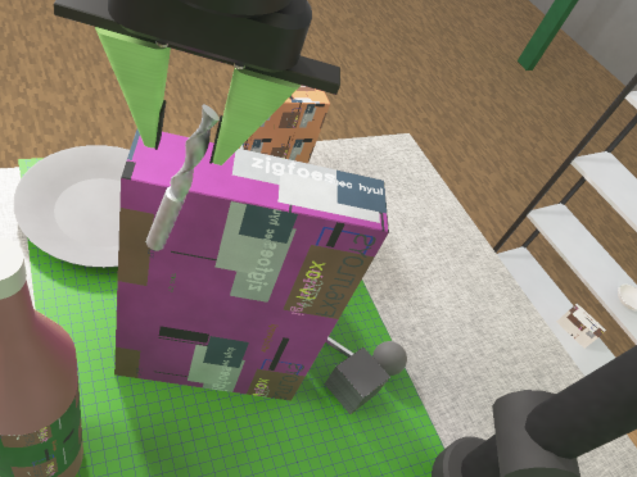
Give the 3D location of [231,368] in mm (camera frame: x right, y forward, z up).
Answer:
(-88, 571, -131)

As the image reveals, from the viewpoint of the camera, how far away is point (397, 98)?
2.77m

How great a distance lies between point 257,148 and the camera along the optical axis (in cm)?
72.6

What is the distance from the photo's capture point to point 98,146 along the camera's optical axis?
2.476 feet

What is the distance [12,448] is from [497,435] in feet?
1.33

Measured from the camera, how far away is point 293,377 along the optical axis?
58.4cm

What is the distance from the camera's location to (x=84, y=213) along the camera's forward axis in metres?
0.70

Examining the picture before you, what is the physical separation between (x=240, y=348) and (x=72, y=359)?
182mm

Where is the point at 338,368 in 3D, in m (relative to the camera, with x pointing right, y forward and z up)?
(0.020, 0.617, -0.140)

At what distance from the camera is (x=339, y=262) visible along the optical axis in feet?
1.45

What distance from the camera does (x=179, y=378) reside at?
0.59 meters

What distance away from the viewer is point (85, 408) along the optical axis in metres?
0.56

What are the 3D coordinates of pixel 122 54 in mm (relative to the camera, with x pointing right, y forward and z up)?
(-88, 256, 82)

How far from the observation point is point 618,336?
7.058 ft
